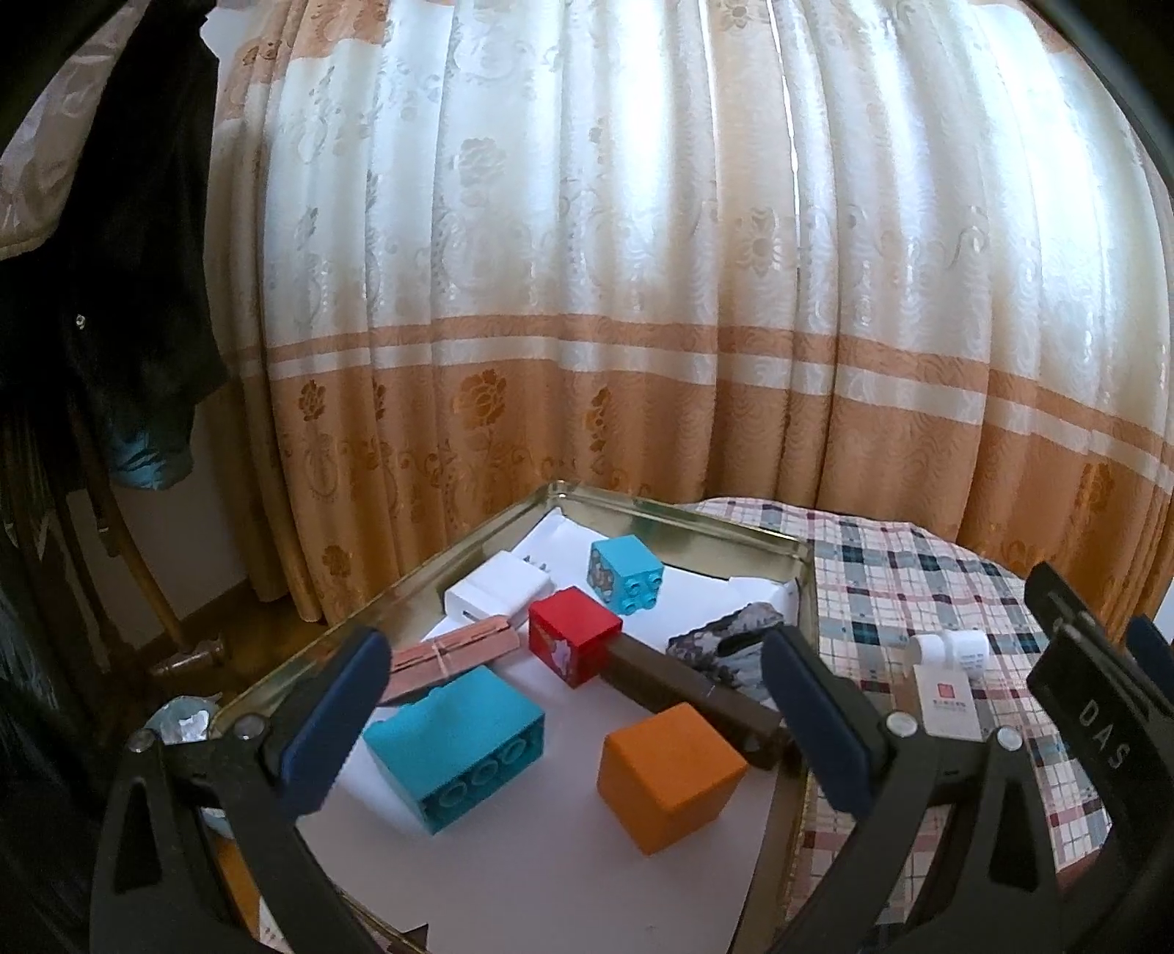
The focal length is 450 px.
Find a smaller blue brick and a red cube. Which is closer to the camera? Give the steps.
Smaller blue brick: at (625, 572), depth ≈ 25.9 cm
Red cube: at (571, 642), depth ≈ 20.4 cm
Depths: 20.4 < 25.9
Closer to the camera: red cube
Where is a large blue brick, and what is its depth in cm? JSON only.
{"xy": [458, 755], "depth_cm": 13.9}
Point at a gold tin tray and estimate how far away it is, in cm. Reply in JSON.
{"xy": [735, 533], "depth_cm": 29.6}
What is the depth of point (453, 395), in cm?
59.0
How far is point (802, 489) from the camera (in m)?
0.46
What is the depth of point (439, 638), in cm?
18.3
